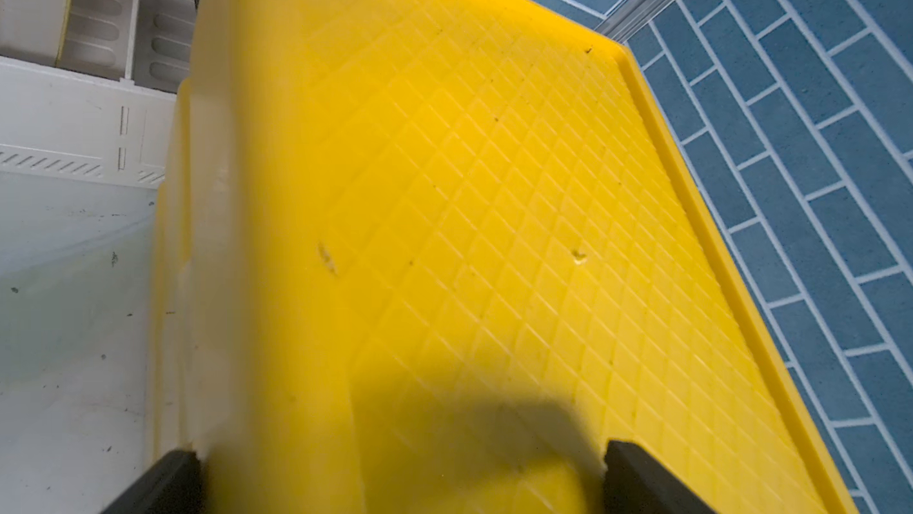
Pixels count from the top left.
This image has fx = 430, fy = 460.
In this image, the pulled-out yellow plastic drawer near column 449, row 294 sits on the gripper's right.
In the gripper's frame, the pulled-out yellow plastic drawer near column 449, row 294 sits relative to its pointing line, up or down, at 30 mm up.
